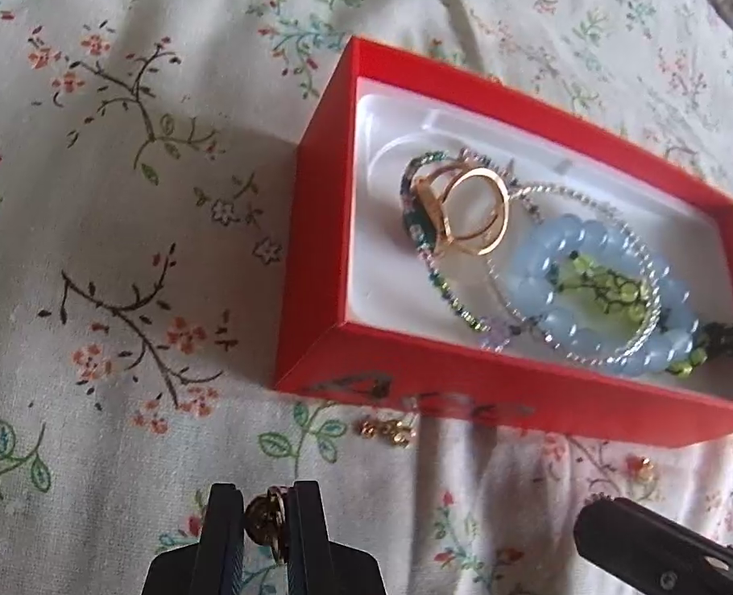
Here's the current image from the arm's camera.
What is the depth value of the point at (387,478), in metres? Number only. 0.174
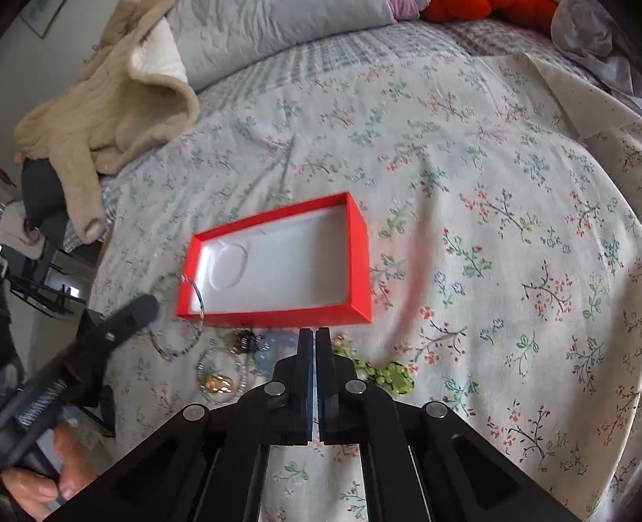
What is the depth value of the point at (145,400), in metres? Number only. 0.257
